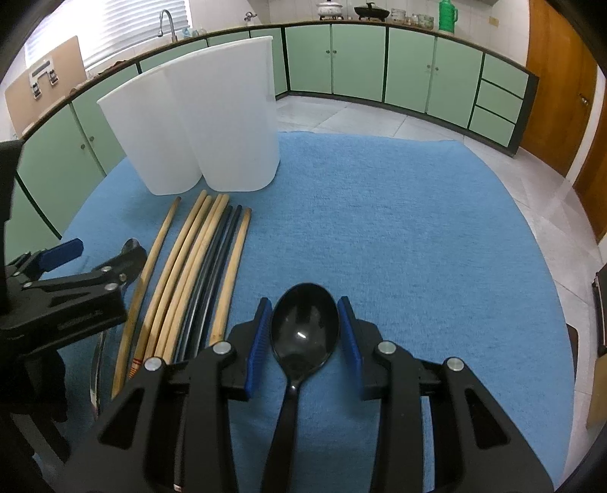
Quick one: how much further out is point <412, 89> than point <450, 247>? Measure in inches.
Roughly 46.5 inches
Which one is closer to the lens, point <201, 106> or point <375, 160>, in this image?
Point <201, 106>
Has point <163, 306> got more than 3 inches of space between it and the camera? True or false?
True
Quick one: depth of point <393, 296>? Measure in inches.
Roughly 5.2 inches
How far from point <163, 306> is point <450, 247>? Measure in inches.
Roughly 8.2 inches
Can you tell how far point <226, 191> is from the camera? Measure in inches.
Roughly 7.9 inches
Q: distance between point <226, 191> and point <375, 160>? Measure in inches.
Roughly 5.9 inches
